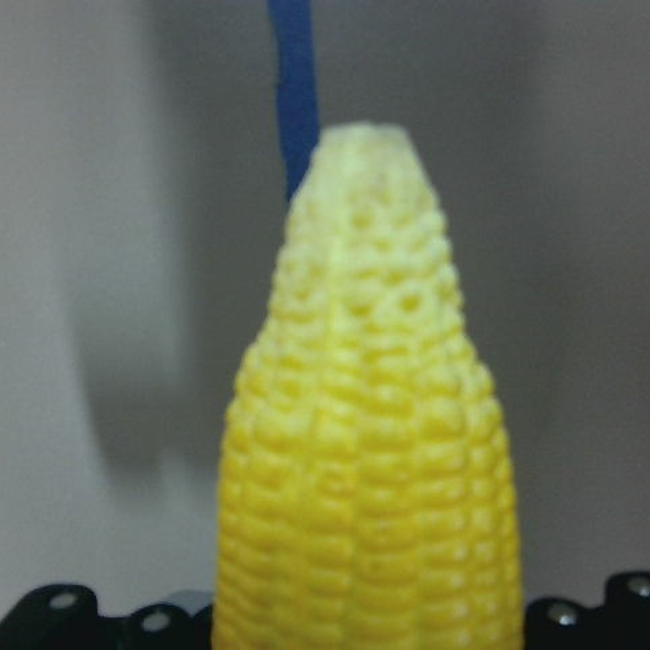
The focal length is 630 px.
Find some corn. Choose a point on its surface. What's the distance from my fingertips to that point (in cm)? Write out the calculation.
Where the fingertips would meet: pixel (332, 552), depth ≈ 16.0 cm
Corn: pixel (369, 522), depth ≈ 10.5 cm
Forward = object depth - fingertip depth = 10.5 - 16.0 = -5.5 cm
Right of the fingertips ≈ 0.2 cm
Down from the fingertips ≈ -2.5 cm
Distance = √(forward² + right² + down²) = √((-5.5)² + 0.2² + (-2.5)²) = 6.0 cm
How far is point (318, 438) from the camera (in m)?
0.107
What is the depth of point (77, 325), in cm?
16.6
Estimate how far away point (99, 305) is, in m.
0.164
